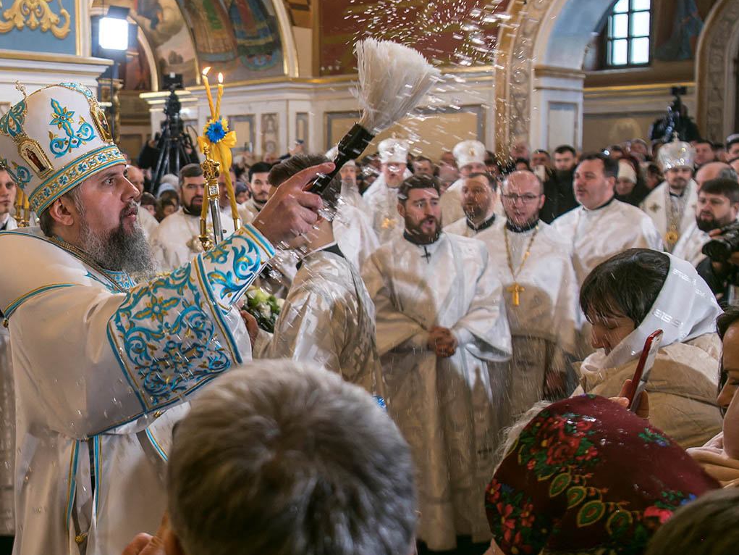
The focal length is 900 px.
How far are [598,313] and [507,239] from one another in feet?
8.70

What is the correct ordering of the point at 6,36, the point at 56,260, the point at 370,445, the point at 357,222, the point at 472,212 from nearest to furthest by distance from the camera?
the point at 370,445 → the point at 56,260 → the point at 472,212 → the point at 357,222 → the point at 6,36

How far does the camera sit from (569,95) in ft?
38.5

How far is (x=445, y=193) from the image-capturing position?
7333 mm

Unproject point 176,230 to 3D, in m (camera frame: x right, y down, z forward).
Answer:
(-1.25, -0.30, 5.82)

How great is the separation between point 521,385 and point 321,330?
166 centimetres

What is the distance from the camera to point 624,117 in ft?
58.1

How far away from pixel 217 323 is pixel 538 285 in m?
3.16

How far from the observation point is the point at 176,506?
877 millimetres

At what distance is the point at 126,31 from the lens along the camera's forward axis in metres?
16.5

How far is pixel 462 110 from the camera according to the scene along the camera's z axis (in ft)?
28.5

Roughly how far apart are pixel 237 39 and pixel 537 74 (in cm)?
504

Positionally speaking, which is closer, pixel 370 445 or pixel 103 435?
pixel 370 445

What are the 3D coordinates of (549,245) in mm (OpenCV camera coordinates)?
(957, -171, 4799)

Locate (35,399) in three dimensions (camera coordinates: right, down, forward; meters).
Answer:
(-0.72, 0.26, 1.93)

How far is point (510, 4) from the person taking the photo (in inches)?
417

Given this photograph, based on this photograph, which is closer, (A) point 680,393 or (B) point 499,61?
(A) point 680,393

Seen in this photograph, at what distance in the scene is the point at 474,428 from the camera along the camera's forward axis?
425cm

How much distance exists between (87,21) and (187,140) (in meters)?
3.92

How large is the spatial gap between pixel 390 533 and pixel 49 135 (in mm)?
1499

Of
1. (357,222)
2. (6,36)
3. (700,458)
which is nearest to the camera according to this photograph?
(700,458)

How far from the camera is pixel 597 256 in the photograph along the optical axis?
532cm
